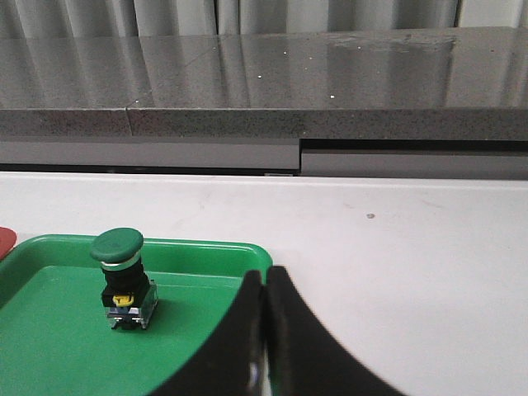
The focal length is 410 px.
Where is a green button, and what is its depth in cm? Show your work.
Pixel: (116, 245)
Opposite edges: (91, 245), (141, 245)
Apparent span = 141 - 91 = 50 px
True span ≈ 3.6 cm
Depth = focal length · true span / apparent span = 410 · 3.6 / 50 = 29.5 cm
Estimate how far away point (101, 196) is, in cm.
53.2
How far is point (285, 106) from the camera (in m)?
0.511
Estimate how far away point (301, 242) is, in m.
0.426
